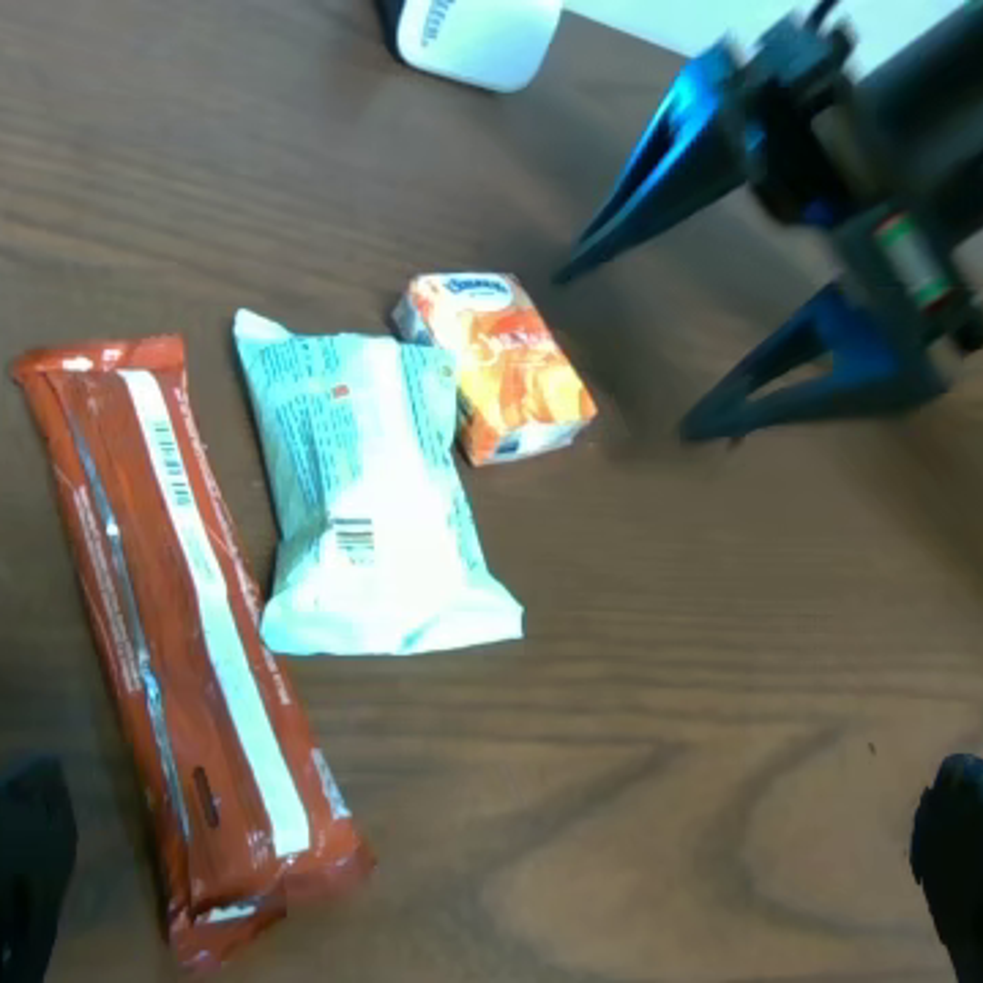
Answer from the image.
left/right distance from the fingertips to the packet @ (x=260, y=847)
left: 5.3 cm
As seen by the hand camera, should the hand move up or down to line up on the packet @ (x=260, y=847)?
down
how far ahead of the gripper tips is the packet @ (x=260, y=847) along its axis
about 8.0 cm
